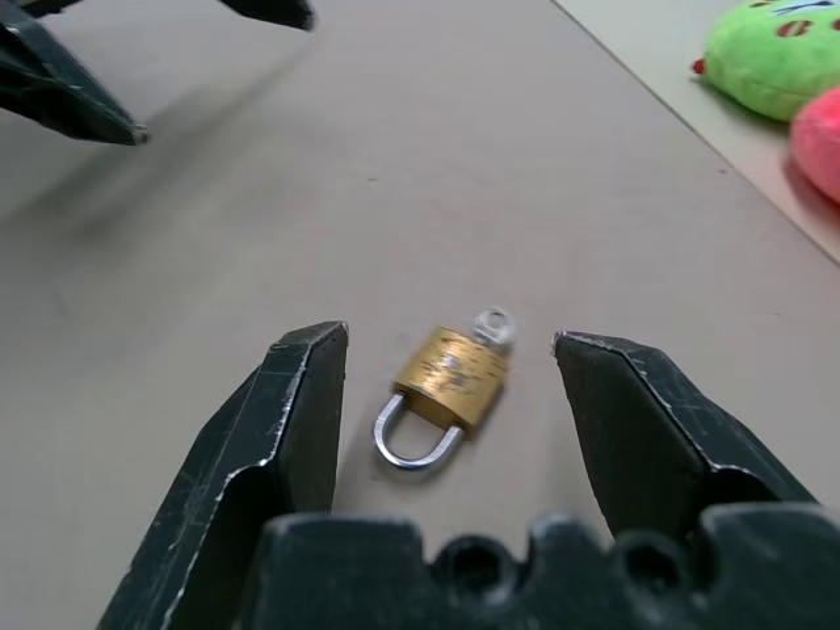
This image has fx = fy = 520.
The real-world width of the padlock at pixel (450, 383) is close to 2.4 cm.
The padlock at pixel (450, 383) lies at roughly 13.5 cm from the camera.
